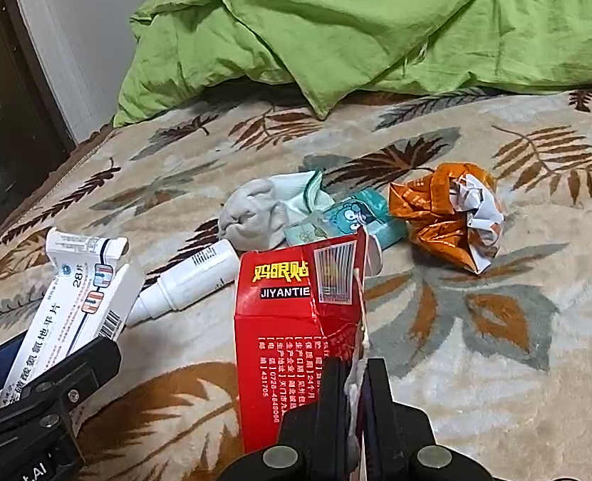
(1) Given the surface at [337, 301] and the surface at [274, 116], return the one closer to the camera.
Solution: surface at [337, 301]
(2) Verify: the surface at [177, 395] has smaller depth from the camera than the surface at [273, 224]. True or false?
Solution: true
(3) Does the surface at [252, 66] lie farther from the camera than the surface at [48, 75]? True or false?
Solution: false
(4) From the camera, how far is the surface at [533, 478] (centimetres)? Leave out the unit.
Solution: 14.4
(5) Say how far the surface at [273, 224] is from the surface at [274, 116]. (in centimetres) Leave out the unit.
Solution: 27.8
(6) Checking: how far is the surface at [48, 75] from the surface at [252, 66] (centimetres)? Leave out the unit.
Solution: 80.6
